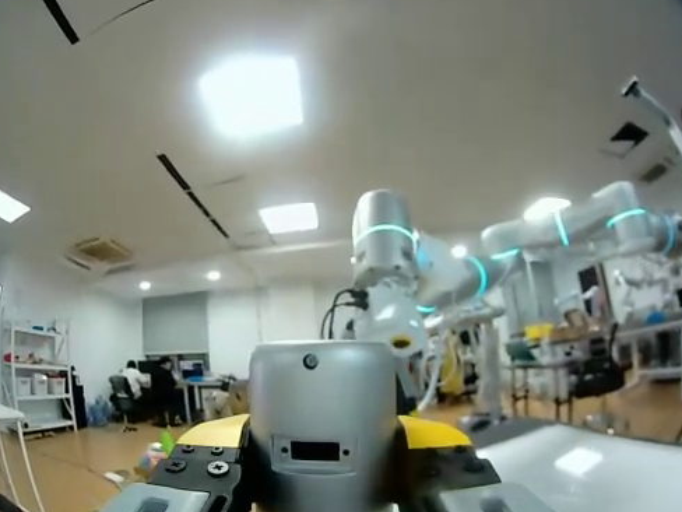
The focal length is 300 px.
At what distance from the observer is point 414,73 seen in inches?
66.70

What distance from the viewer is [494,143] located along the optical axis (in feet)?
7.85

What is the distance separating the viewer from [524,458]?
0.39 metres

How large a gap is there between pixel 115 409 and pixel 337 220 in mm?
4380

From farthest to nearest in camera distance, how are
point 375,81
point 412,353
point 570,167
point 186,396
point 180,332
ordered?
1. point 180,332
2. point 186,396
3. point 570,167
4. point 375,81
5. point 412,353

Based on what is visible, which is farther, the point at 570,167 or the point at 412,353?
the point at 570,167

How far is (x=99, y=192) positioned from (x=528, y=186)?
15.585ft

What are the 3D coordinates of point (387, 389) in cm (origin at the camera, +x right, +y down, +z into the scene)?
(1.4, 4.0, 8.2)

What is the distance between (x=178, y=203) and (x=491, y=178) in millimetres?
3350

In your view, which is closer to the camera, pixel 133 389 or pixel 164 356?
pixel 133 389

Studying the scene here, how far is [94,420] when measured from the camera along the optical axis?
2892 millimetres

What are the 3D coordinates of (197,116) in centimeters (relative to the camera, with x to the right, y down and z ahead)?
(-99.1, -102.1, 176.6)

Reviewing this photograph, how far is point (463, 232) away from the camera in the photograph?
4390mm

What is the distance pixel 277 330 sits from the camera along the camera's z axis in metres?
4.65

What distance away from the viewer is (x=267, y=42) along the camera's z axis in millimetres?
1367

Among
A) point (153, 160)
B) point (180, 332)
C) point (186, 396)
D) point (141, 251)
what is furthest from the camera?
point (180, 332)

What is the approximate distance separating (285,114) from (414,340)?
6.256ft

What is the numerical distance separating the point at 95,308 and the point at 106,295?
13.86 inches

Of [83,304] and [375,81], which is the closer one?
[375,81]

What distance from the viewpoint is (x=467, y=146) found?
8.022ft

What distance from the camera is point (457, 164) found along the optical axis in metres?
2.72

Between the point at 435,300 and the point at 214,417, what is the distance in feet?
11.43

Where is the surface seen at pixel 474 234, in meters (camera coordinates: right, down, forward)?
(2.170, -0.396, 4.490)
